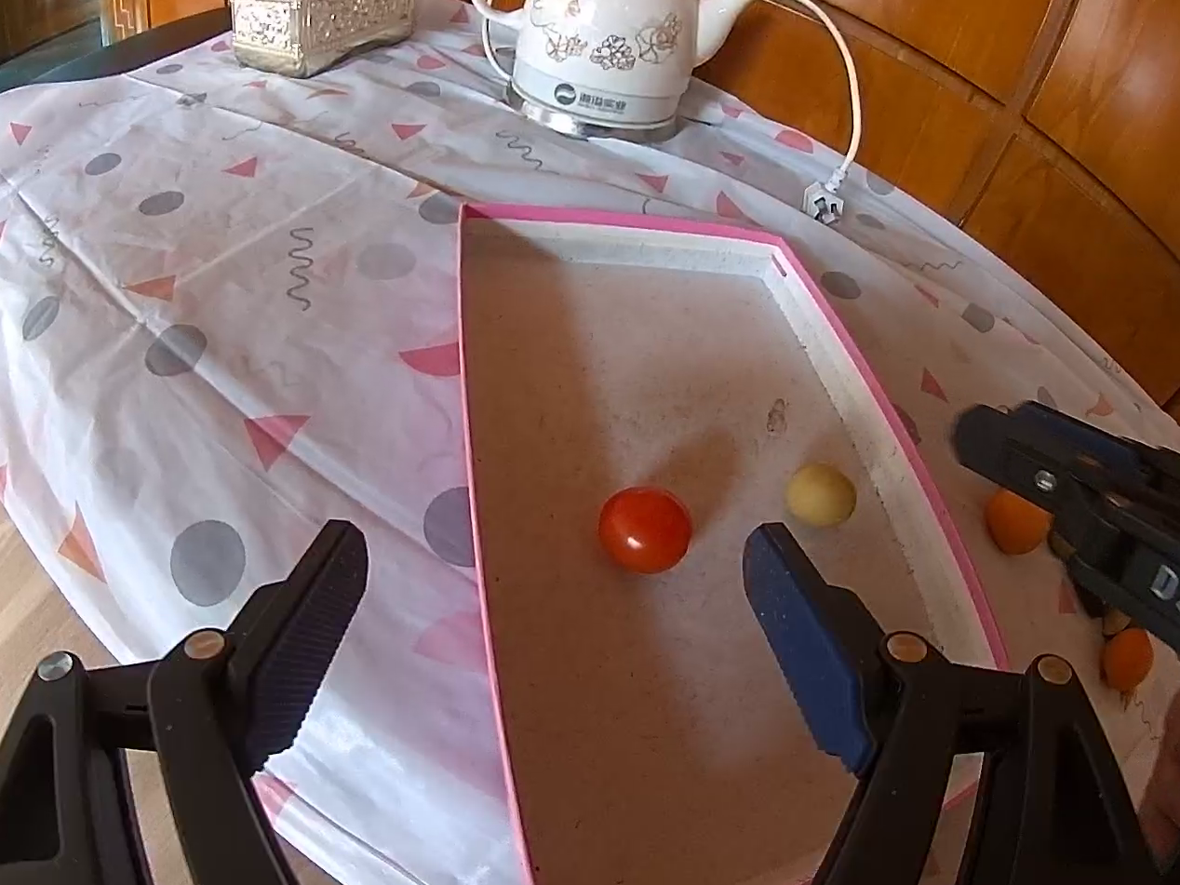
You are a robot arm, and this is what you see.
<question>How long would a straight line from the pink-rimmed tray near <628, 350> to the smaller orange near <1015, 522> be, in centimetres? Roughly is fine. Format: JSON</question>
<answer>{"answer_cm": 22}</answer>
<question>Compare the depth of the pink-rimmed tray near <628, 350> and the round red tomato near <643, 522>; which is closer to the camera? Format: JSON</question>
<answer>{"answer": "round red tomato"}</answer>
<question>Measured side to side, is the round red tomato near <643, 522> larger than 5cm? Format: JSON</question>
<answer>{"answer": false}</answer>
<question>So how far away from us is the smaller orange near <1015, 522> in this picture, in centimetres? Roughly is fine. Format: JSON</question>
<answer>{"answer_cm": 21}</answer>
